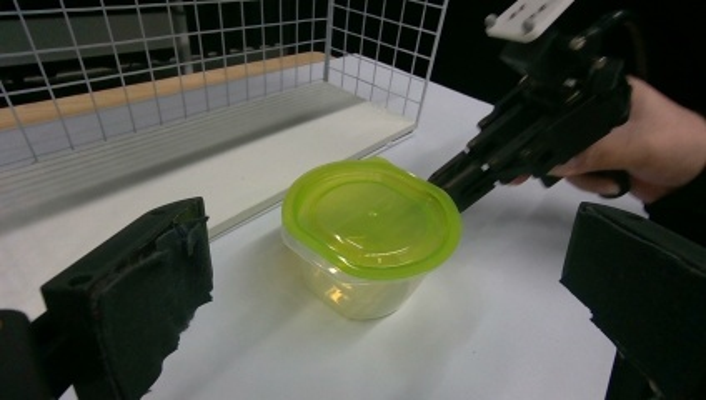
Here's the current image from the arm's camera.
the spot at pixel x=563, y=122 depth: 21.9cm
the spot at pixel x=139, y=265 depth: 6.3cm
the spot at pixel x=170, y=182 depth: 28.6cm
the spot at pixel x=675, y=172 depth: 24.5cm
the spot at pixel x=596, y=42 depth: 18.9cm
the spot at pixel x=666, y=310 depth: 6.3cm
depth reading for the spot at pixel x=155, y=235: 7.0cm
